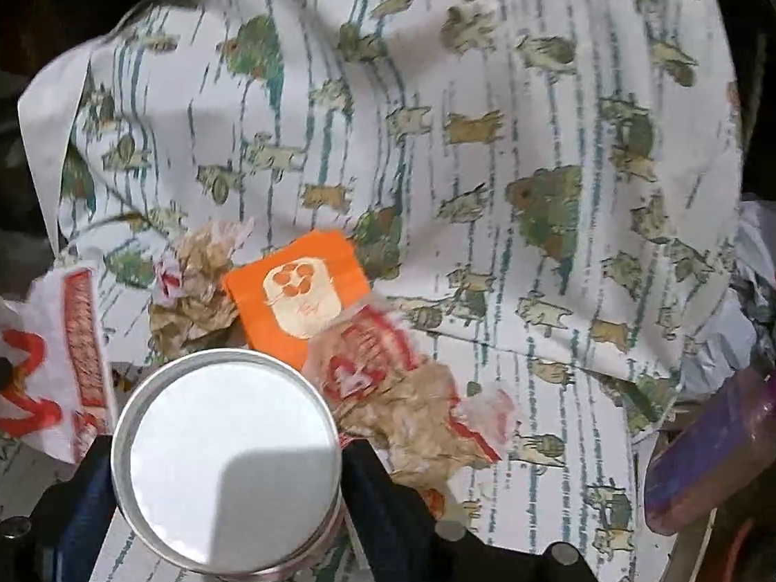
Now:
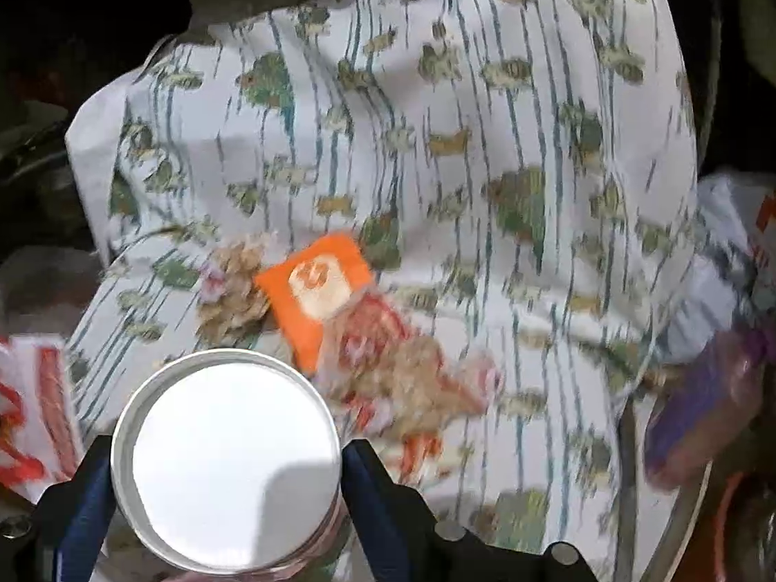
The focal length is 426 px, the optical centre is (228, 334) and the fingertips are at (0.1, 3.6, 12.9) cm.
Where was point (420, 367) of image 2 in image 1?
[430, 404]
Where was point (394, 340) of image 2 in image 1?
[398, 367]
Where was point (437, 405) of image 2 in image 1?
[446, 453]
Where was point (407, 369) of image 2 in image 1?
[413, 406]
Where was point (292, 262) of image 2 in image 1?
[268, 262]
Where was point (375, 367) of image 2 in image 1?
[369, 401]
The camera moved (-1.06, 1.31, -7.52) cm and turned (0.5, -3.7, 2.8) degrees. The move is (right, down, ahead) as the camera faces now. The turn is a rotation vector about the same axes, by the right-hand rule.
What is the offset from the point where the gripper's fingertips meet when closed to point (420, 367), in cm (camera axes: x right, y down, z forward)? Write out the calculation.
In image 1: (430, 404)
Lens distortion: significant, but it mostly cancels in the depth
With the camera's turn undone = (430, 404) rotated by (-0.5, 3.7, -2.8) degrees = (469, 399)
Shift in x = 469 − 420 = 49 px
Pixels from centre = 469 − 228 = 241 px
Depth = (focal length × move right − pixels from centre × move ahead) ÷ shift = (426 × (-1.06) − 241 × (-7.52)) ÷ 49 = (-451.56 − (-1812.32)) ÷ 49 = 1360.76 ÷ 49 = 27.8 cm
Right of the camera ≈ 13.6 cm
Down from the camera ≈ 2.3 cm
From the fingertips = (right, down, depth) − fingertips = (13.6, 2.3, 27.8) − (0.1, 3.6, 12.9) = (13.5, -1.3, 14.9) cm
Between the fingers? no
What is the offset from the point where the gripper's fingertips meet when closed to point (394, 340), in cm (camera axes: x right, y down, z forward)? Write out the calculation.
In image 1: (398, 367)
Lens distortion: small
With the camera's turn undone = (398, 367) rotated by (-0.5, 3.7, -2.8) degrees = (432, 362)
Shift in x = 432 − 394 = 38 px
Pixels from centre = 432 − 228 = 204 px
Depth = (focal length × move right − pixels from centre × move ahead) ÷ shift = (426 × (-1.06) − 204 × (-7.52)) ÷ 38 = (-451.56 − (-1534.08)) ÷ 38 = 1082.52 ÷ 38 = 28.5 cm
Right of the camera ≈ 11.7 cm
Down from the camera ≈ 0.4 cm
From the fingertips = (right, down, depth) − fingertips = (11.7, 0.4, 28.5) − (0.1, 3.6, 12.9) = (11.6, -3.2, 15.6) cm
Between the fingers? no
